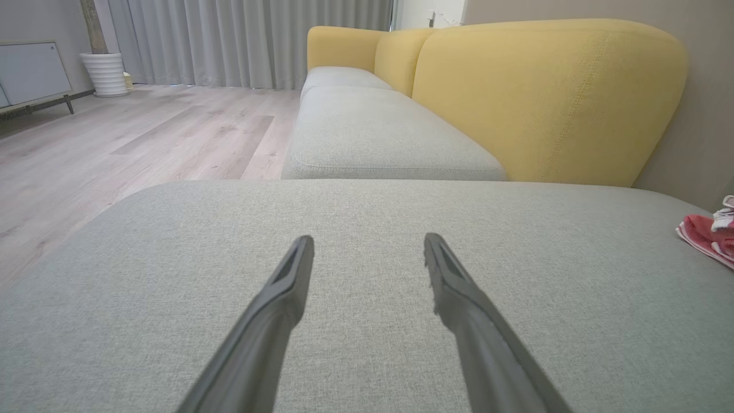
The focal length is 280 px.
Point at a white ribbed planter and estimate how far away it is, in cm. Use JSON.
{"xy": [106, 71], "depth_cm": 240.7}
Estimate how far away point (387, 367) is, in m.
0.201
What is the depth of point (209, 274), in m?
0.260
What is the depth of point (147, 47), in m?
2.994
